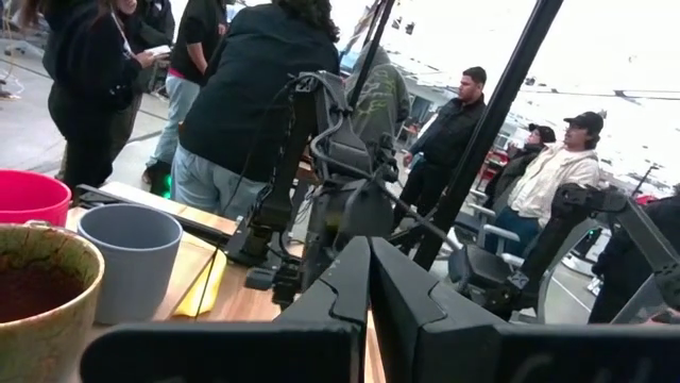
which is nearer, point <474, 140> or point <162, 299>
point <162, 299>

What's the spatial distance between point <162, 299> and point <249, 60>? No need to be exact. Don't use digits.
eighty-six centimetres

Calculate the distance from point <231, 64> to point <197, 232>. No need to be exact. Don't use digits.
fifty-five centimetres

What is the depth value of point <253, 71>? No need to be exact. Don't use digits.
one hundred four centimetres

